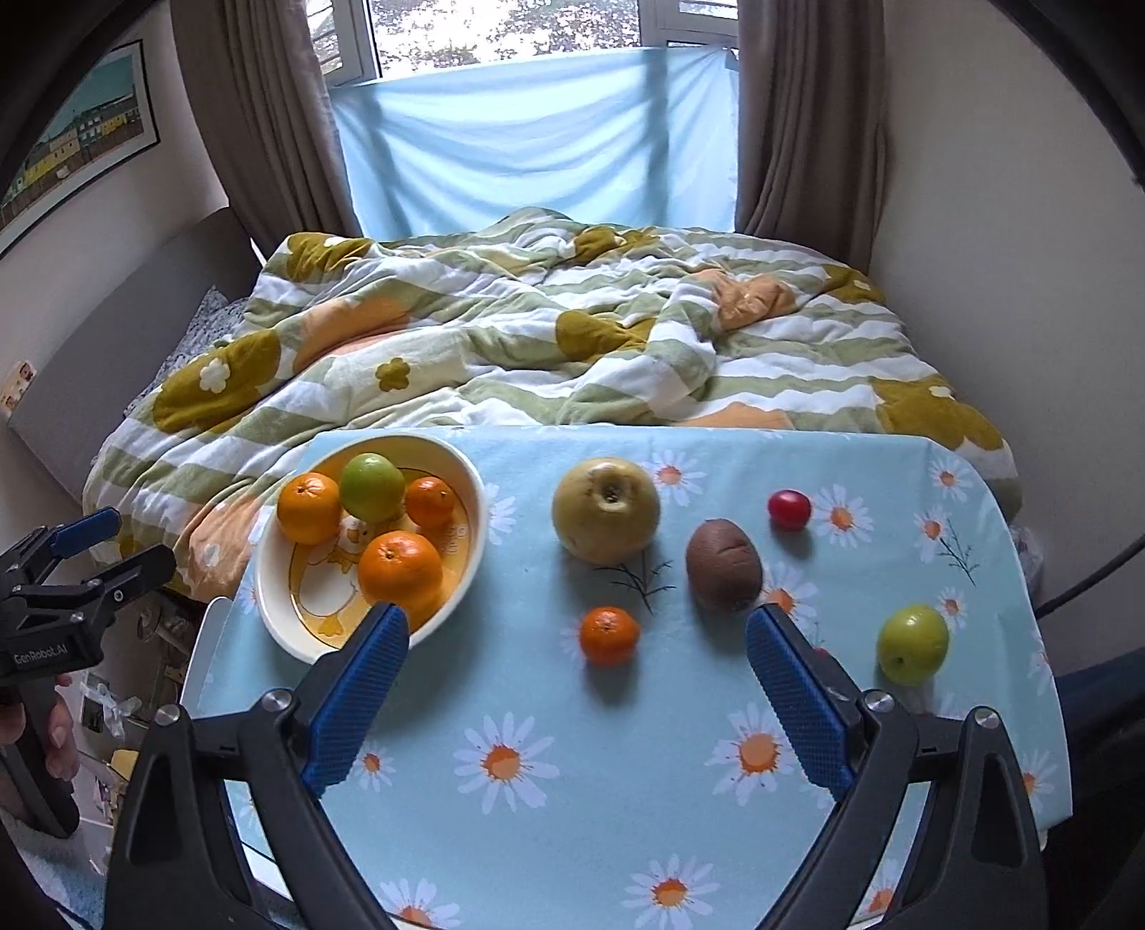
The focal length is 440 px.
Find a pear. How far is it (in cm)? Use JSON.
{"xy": [605, 508], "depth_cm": 26.4}
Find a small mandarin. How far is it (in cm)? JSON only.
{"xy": [609, 635], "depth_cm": 24.2}
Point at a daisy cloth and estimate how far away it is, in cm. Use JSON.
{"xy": [645, 787], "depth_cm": 20.9}
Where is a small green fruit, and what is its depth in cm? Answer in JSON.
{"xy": [913, 642], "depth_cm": 19.6}
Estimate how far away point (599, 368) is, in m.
0.62
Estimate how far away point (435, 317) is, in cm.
83.6
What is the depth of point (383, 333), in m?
0.81
